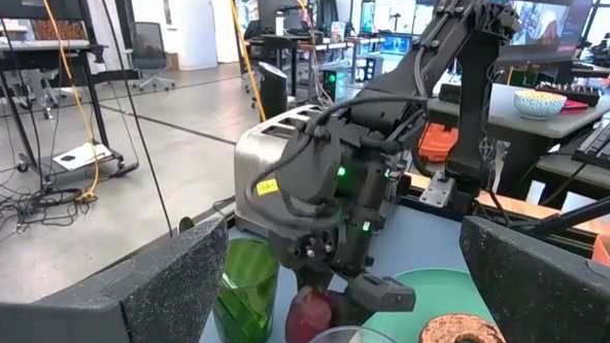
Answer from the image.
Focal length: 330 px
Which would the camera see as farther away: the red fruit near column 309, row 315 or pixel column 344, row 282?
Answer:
pixel column 344, row 282
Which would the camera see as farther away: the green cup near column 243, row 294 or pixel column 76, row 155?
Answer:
pixel column 76, row 155
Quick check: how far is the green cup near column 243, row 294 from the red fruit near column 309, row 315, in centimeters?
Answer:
7.5 centimeters
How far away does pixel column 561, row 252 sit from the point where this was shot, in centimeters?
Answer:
7.5 centimeters
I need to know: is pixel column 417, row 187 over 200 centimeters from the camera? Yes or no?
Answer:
no
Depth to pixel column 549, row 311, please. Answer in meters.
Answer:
0.069 meters
